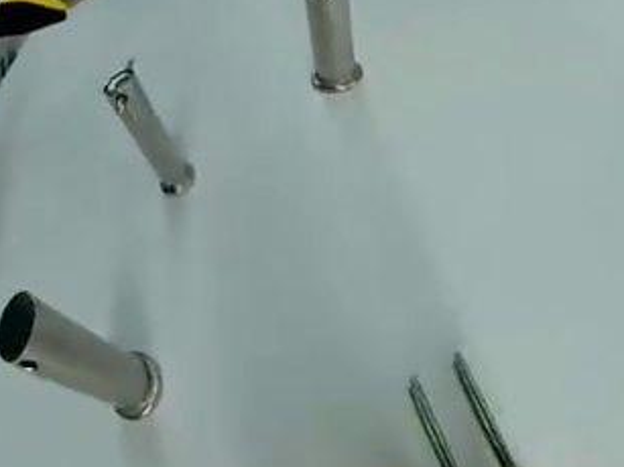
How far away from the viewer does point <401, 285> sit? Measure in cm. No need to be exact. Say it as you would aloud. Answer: Fifteen centimetres
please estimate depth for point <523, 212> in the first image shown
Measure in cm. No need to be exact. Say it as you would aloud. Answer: Fifteen centimetres
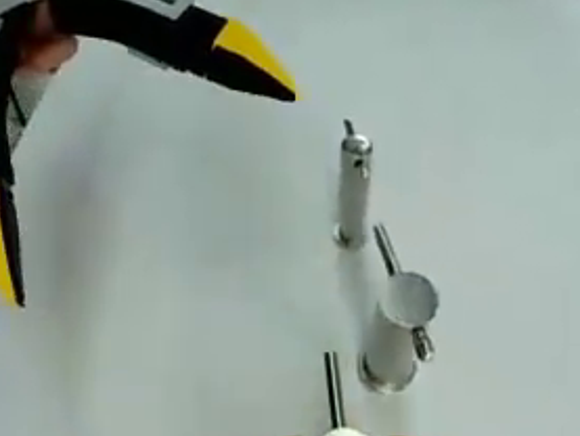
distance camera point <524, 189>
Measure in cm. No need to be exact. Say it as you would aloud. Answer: Twenty-four centimetres
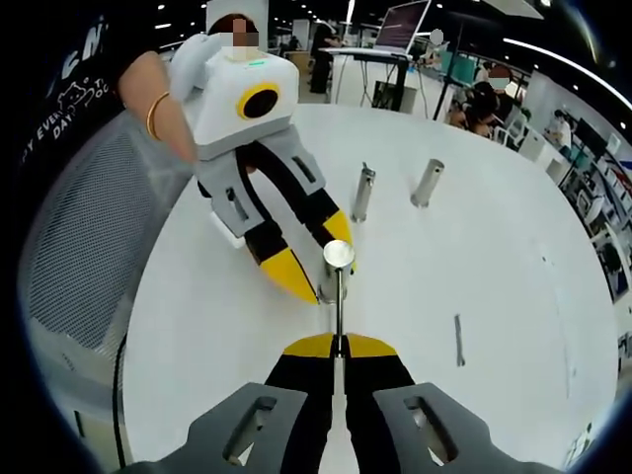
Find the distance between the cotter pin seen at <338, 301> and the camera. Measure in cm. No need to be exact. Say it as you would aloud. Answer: Thirteen centimetres
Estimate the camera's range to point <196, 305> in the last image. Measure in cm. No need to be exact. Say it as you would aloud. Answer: Sixteen centimetres
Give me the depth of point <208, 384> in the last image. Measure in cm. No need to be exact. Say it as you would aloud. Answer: Twelve centimetres
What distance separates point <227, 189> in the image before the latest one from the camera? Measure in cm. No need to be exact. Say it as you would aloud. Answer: Twenty-six centimetres
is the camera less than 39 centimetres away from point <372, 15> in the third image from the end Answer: Yes
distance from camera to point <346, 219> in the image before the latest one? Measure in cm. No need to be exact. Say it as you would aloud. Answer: Twenty-one centimetres
